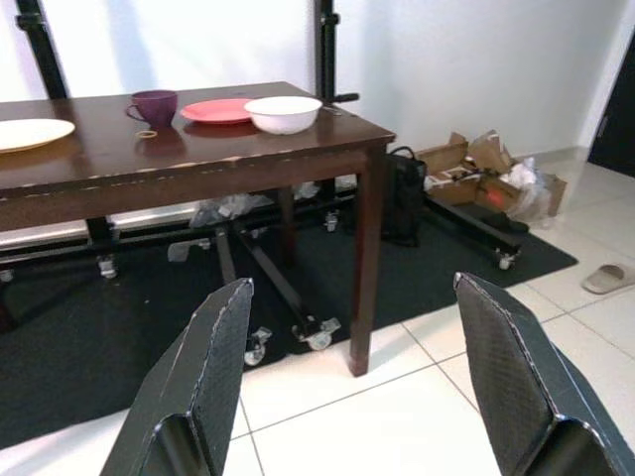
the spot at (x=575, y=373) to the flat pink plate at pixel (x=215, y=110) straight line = 0.909 m.
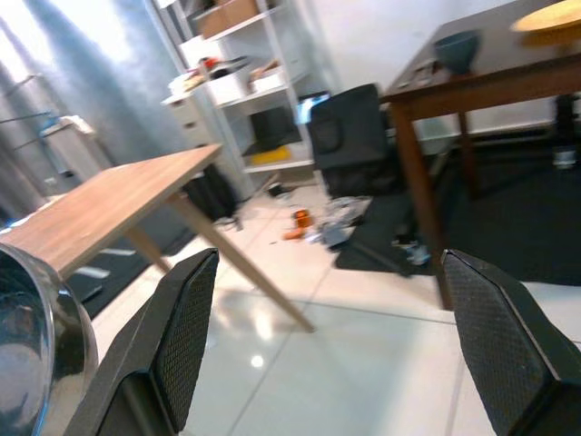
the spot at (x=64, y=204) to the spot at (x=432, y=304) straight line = 1.037 m.
